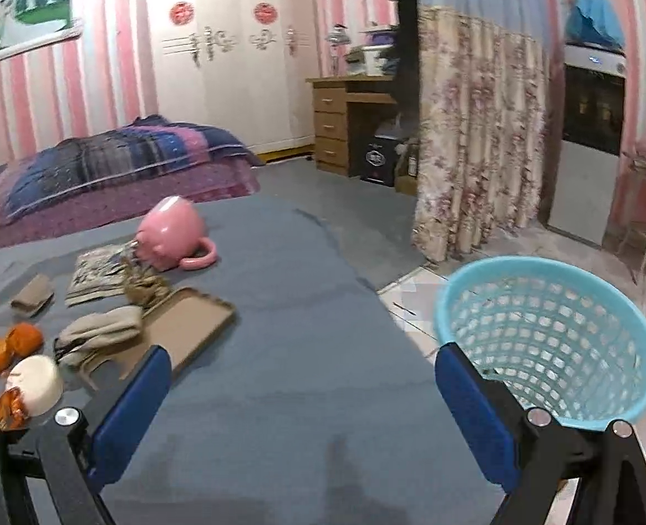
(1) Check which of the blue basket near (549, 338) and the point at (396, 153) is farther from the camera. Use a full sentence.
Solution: Checking the blue basket near (549, 338) against the point at (396, 153), the farther from the camera turns out to be the point at (396, 153).
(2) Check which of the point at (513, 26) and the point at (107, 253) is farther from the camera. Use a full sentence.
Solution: Checking the point at (513, 26) against the point at (107, 253), the farther from the camera turns out to be the point at (513, 26).
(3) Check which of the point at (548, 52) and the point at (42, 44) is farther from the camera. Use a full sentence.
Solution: Checking the point at (548, 52) against the point at (42, 44), the farther from the camera turns out to be the point at (42, 44).
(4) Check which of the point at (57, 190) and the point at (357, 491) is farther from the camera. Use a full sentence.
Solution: Checking the point at (57, 190) against the point at (357, 491), the farther from the camera turns out to be the point at (57, 190).
